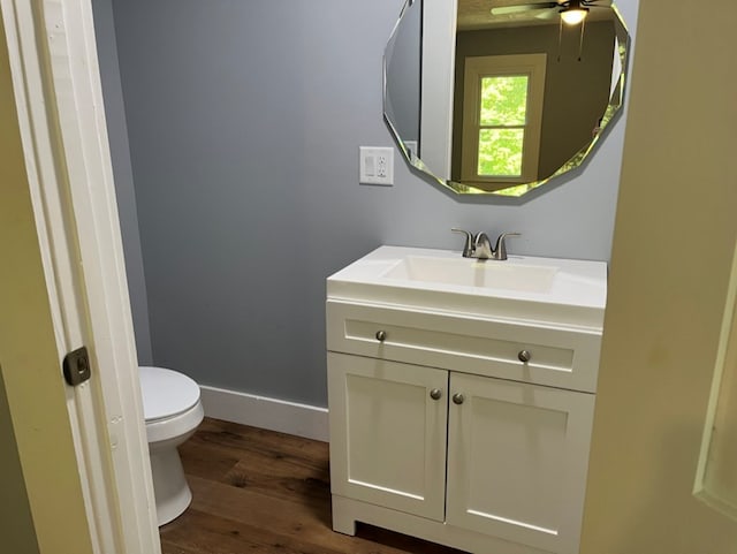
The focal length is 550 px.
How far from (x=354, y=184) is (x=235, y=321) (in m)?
0.82

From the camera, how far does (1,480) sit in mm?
920

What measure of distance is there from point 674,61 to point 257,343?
2113 millimetres

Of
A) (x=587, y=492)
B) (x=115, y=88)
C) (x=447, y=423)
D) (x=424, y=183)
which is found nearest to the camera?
(x=587, y=492)

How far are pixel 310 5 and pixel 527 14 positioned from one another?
742mm

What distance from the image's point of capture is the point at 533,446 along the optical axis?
148 centimetres

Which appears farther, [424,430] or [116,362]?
[424,430]

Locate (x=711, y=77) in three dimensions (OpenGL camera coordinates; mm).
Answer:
(251, 146, -403)

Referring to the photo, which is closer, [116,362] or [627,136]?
[627,136]

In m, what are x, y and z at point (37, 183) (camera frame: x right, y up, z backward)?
(-0.44, 0.12, -0.73)

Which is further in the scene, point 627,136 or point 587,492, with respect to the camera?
point 587,492

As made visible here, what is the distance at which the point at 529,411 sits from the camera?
1467mm

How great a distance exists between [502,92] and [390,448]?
3.86 feet

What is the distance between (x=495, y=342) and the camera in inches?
57.4

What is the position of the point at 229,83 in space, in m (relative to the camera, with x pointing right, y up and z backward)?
(-0.53, 0.74, -2.11)

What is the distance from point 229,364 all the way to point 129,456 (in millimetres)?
1530

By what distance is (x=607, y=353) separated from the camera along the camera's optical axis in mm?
515

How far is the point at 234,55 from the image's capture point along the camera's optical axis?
207cm

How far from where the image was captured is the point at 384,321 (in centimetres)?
156

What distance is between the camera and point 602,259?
180cm

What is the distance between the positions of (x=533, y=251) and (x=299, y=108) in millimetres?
989

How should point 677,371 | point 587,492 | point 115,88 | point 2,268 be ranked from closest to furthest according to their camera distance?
point 677,371
point 587,492
point 2,268
point 115,88

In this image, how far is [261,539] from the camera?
1792 millimetres
